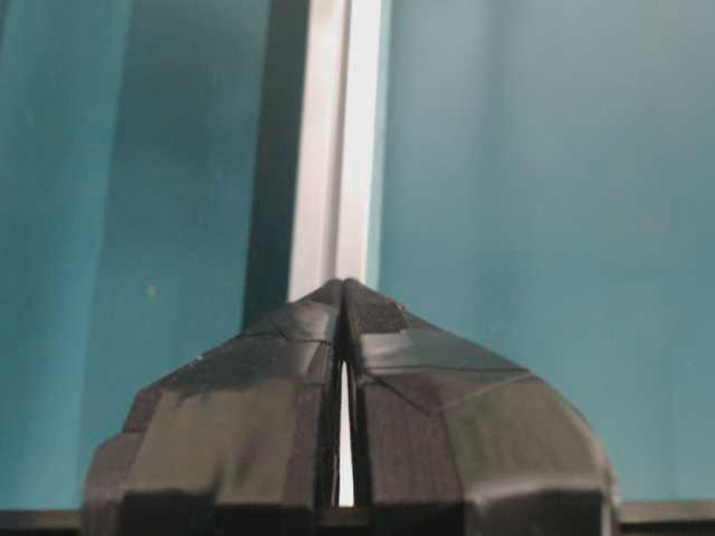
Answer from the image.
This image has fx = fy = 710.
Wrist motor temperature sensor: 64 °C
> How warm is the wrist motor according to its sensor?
64 °C
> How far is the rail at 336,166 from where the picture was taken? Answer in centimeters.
32.1
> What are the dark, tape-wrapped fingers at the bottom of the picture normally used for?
They are normally used for gripping and holding things.
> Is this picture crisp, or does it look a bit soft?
It looks soft and somewhat blurry, without much fine detail.
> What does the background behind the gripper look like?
It is mostly smooth teal surfaces, with a pale vertical strip running between them.
